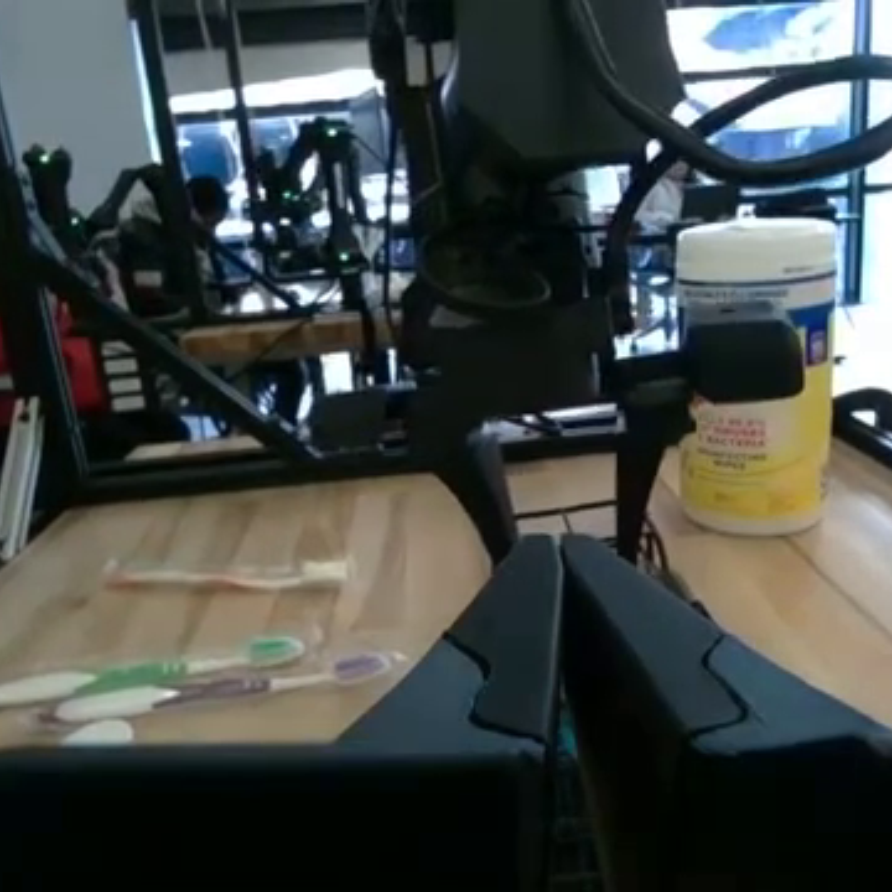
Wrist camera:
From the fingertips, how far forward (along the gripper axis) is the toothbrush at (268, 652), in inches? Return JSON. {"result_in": 11.8}
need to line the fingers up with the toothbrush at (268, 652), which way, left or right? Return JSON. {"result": "left"}
